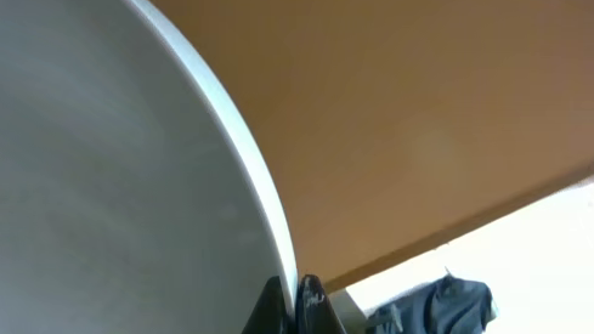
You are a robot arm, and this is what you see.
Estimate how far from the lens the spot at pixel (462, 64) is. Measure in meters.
Estimated at 0.677 meters.

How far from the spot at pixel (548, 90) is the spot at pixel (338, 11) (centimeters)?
About 39.1 centimeters apart.

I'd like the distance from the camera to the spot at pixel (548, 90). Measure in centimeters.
67.9 centimeters from the camera.

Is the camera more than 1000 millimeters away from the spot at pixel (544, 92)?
nope

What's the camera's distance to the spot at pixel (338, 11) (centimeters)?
66.5 centimeters, roughly.

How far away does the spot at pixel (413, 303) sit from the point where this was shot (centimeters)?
Somewhere near 268.0 centimeters.

